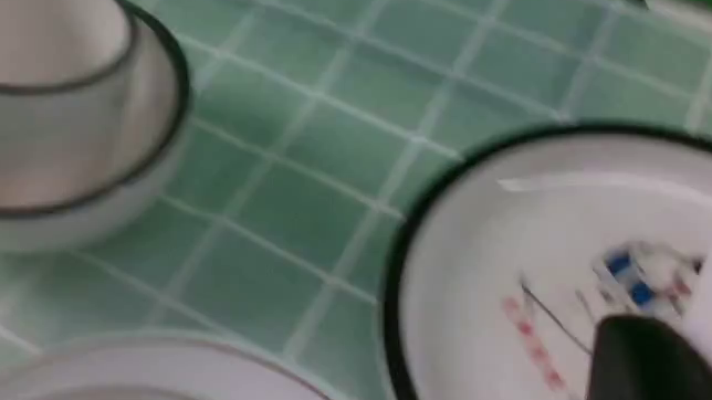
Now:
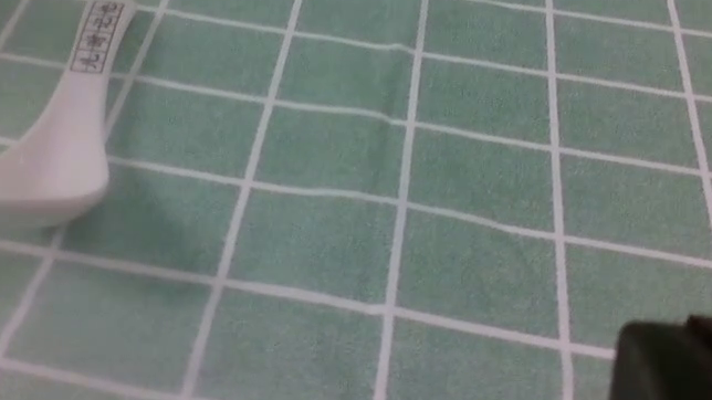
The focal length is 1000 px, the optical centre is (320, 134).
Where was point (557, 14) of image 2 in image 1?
out of view
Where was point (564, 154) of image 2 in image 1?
out of view
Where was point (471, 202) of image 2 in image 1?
out of view
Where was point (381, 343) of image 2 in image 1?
out of view
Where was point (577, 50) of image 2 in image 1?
out of view
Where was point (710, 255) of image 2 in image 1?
out of view
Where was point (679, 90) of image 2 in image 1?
out of view
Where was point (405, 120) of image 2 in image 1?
out of view
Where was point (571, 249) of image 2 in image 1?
out of view
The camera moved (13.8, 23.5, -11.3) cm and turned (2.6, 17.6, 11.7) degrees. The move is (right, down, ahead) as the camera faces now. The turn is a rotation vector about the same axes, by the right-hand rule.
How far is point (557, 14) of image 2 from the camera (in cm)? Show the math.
Same point in image 1: out of view, so can't triangulate
Estimated depth ≈ 39.0 cm
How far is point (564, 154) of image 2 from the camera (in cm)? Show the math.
Same point in image 1: out of view, so can't triangulate
Estimated depth ≈ 33.1 cm
